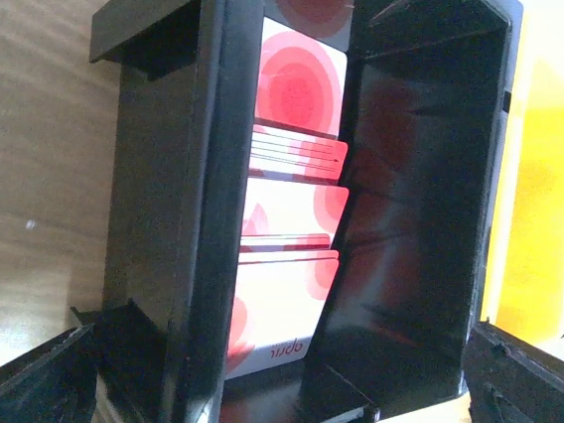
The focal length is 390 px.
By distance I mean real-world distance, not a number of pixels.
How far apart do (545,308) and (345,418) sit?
0.17m

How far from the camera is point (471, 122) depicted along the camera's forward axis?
0.430 feet

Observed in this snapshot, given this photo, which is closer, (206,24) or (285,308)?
(206,24)

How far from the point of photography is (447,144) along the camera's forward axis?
0.14 meters

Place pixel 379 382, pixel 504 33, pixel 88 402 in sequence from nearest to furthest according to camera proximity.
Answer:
pixel 88 402 < pixel 504 33 < pixel 379 382

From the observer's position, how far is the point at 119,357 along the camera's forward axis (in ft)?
0.30

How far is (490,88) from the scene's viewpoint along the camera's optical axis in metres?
0.13

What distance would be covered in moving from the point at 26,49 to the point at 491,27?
0.463ft

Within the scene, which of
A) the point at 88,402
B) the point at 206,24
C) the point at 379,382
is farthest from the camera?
the point at 379,382

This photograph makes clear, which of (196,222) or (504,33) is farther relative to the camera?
(504,33)

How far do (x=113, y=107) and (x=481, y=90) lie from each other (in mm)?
121

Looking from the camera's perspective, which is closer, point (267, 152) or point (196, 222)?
point (196, 222)

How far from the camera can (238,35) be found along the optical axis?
66 mm

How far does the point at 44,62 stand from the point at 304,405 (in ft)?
0.44

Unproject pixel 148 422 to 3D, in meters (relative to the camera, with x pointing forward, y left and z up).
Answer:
(0.074, 0.026, -0.041)

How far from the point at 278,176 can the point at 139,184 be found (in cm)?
5.1

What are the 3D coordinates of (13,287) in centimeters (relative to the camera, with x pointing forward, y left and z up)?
(11.4, 8.0, -2.3)

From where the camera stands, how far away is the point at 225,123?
0.07 meters

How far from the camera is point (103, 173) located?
4.97 inches

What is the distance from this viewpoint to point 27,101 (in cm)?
11.0

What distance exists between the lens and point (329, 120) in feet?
0.51

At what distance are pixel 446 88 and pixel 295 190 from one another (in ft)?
0.21

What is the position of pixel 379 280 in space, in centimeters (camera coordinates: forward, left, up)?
(15.5, -3.9, -2.7)
